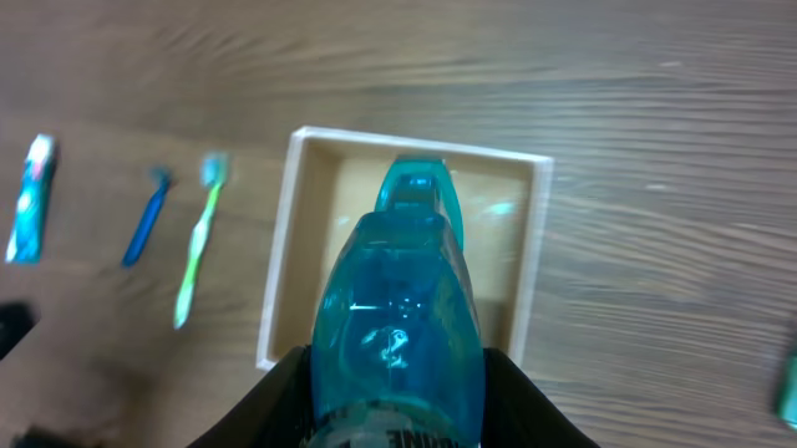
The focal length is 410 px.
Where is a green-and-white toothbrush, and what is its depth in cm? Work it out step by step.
Pixel: (214, 168)
Endpoints: (185, 323), (218, 153)
Span in pixels = √((218 − 185)² + (323 − 153)²) = 173 px
Actual span ≈ 18.9 cm
Distance from the camera = focal length × actual span ÷ span in pixels = 410 × 18.9 ÷ 173 = 44.8 cm
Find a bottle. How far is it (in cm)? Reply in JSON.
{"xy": [396, 361], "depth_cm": 7.7}
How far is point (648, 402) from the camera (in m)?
0.350
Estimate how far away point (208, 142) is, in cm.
44.4
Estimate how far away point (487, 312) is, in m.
0.378
